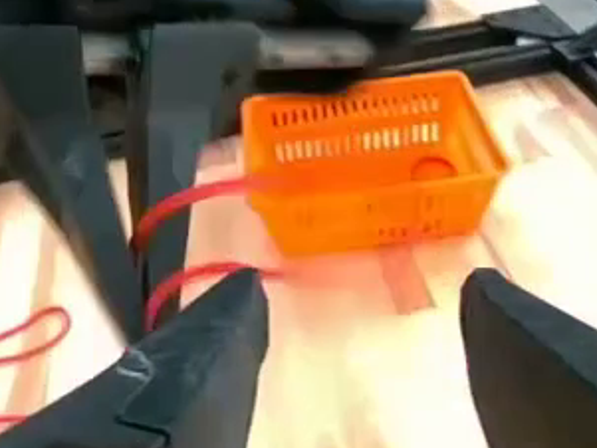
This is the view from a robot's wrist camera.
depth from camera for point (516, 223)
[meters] ~0.406 meters
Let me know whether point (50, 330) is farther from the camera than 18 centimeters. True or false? true
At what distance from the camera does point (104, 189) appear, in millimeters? ~147 millimeters
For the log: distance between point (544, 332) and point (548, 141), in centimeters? ~41.3 centimeters
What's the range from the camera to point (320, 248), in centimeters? ~39.6 centimeters
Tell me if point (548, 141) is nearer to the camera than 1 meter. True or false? true
